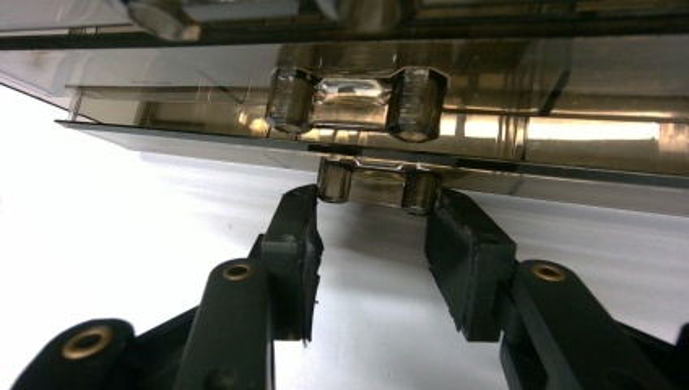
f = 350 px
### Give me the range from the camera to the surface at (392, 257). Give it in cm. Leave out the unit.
11.5

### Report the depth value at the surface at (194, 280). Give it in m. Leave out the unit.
0.138

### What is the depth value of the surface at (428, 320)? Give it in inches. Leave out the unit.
4.2

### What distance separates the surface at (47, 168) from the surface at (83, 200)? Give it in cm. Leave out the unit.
3.5

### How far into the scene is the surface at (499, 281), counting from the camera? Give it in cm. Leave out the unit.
6.9

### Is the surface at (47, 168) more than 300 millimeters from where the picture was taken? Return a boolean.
false

